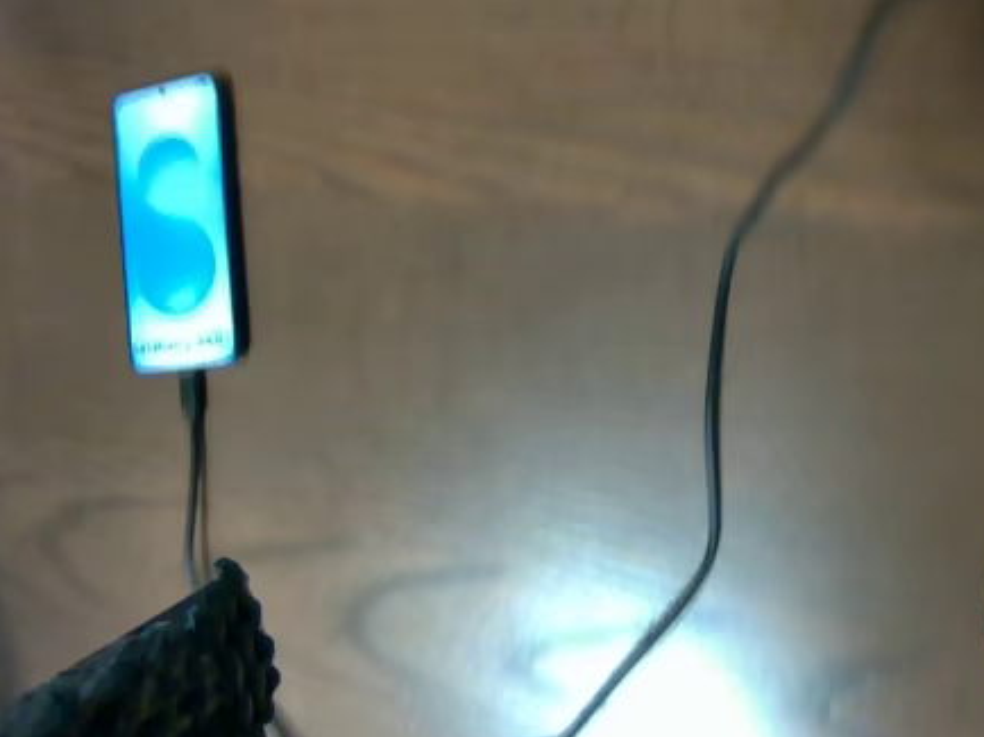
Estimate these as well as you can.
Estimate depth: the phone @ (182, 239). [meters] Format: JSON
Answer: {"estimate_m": 0.402}
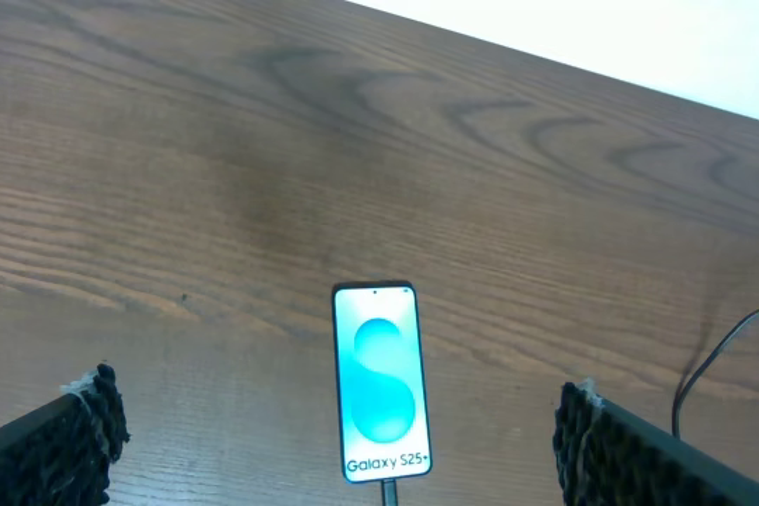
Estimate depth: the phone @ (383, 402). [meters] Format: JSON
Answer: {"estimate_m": 0.380}
